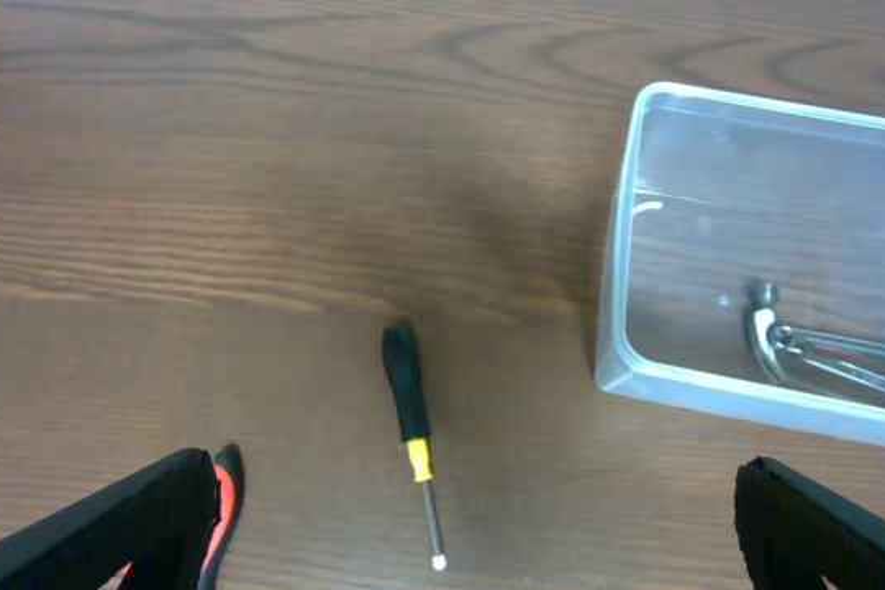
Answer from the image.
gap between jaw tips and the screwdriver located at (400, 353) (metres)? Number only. 0.253
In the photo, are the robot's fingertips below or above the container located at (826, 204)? below
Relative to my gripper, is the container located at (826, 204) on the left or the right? right
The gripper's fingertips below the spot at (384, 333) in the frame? yes
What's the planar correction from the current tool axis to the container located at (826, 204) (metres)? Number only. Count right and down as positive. 0.266, 0.042
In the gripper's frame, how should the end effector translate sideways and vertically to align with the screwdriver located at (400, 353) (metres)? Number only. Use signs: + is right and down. -0.050, 0.112
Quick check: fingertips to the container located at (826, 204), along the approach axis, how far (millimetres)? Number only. 323
